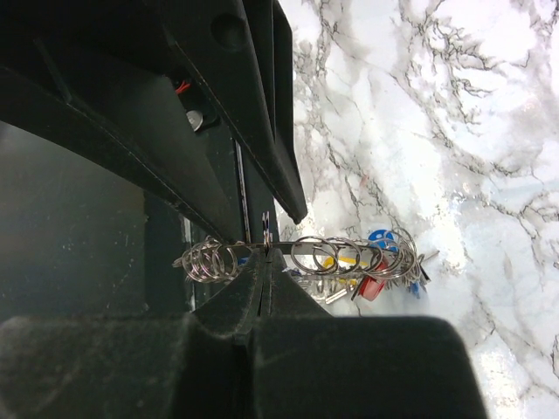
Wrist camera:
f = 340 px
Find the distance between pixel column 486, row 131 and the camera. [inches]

~11.7 inches

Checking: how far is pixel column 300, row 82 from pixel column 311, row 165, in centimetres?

~10.2 centimetres

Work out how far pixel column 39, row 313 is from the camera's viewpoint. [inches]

~16.7 inches

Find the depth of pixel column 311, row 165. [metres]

~0.348 metres

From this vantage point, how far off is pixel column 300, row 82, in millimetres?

~380 millimetres

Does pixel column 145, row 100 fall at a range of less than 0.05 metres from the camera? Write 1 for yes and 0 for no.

0

